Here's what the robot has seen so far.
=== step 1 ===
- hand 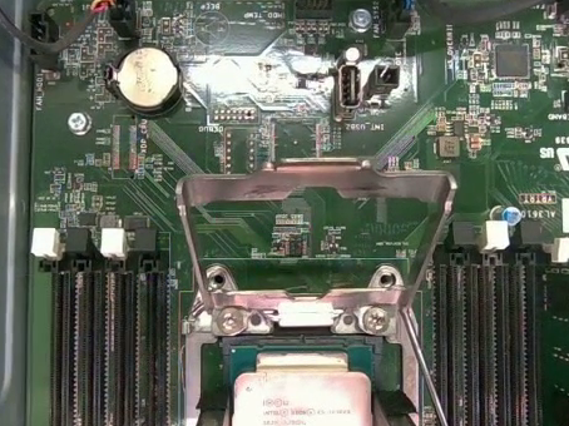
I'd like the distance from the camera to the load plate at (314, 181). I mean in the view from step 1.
16.7 cm

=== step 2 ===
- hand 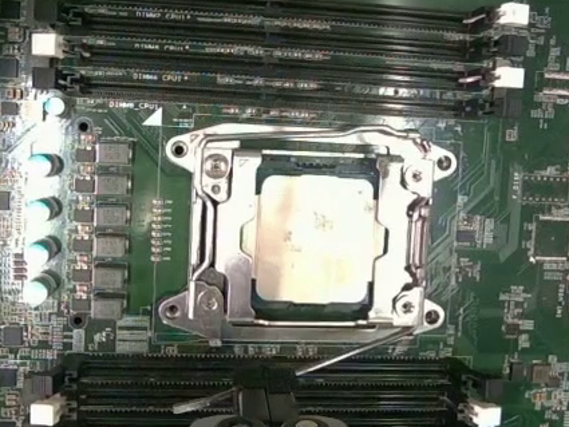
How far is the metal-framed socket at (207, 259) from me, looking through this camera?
18.2 cm

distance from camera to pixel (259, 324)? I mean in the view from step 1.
15.9 cm

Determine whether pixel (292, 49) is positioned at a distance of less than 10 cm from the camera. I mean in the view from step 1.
No

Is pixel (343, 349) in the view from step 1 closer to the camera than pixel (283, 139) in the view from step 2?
Yes

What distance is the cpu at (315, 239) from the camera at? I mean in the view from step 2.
18.5 cm

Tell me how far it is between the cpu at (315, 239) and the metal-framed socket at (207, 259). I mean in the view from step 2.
3.8 cm

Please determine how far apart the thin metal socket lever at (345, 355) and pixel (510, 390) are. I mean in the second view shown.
6.9 cm

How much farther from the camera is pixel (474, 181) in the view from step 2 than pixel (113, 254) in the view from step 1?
5.5 cm

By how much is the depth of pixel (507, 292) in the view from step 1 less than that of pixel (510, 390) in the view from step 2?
5.4 cm

